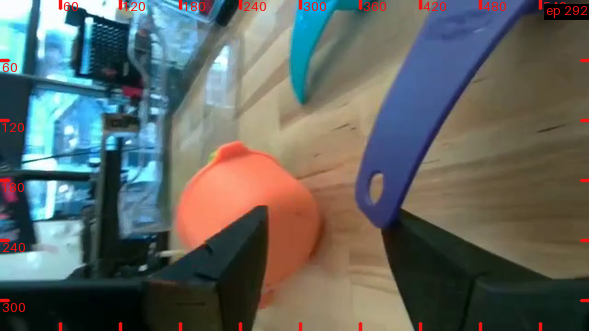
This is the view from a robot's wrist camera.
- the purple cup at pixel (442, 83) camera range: 7.6 cm
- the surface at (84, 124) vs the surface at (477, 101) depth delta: 292.4 cm
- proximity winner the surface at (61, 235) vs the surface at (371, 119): the surface at (371, 119)
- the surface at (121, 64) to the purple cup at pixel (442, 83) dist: 246.8 cm
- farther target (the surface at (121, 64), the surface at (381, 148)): the surface at (121, 64)
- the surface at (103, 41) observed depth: 203.5 cm
